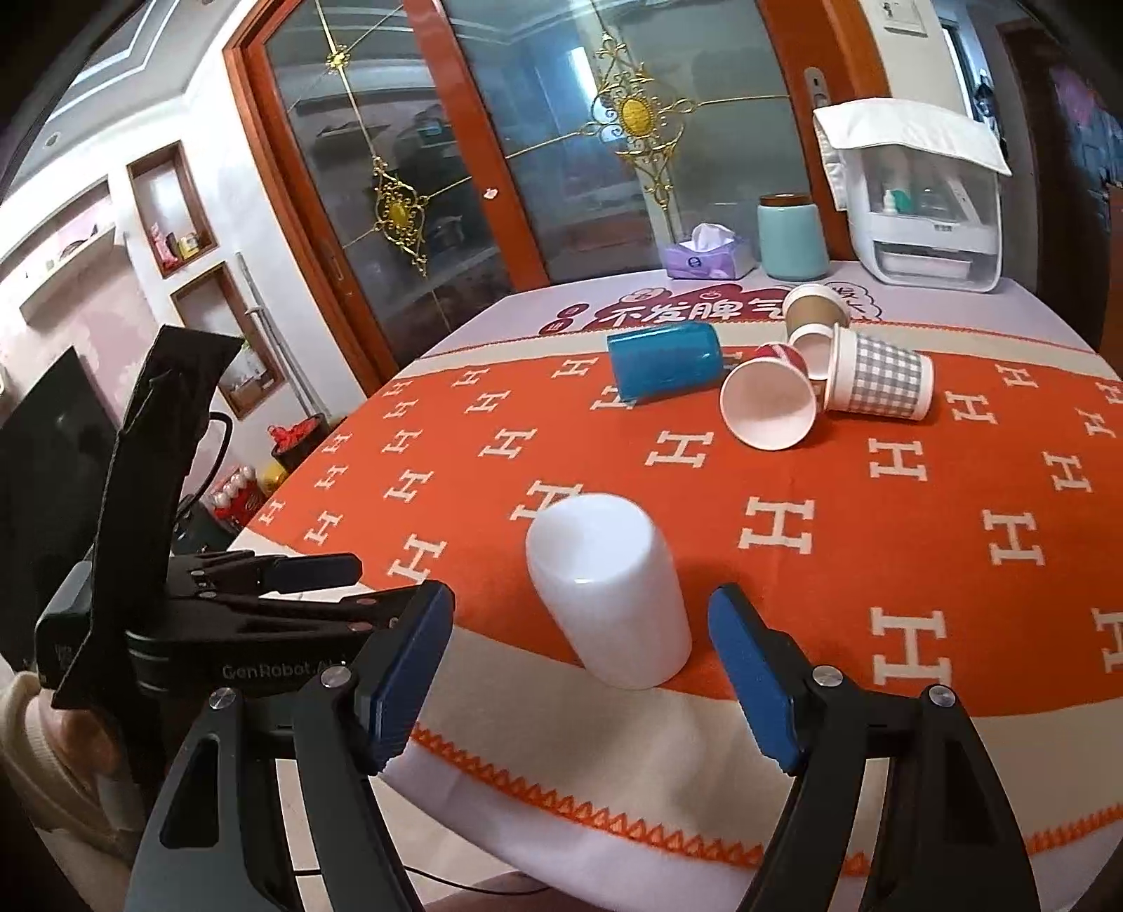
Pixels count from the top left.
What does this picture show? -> A gripper with blue pads reaches toward a white cup on a table with an orange, H-patterned cloth, with more cups, a tissue box and other containers farther back and a second gripper at the left.
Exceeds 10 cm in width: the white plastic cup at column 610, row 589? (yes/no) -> no
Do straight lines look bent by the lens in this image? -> Yes, there is wide-angle distortion.
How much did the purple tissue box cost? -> The photo can't tell that.
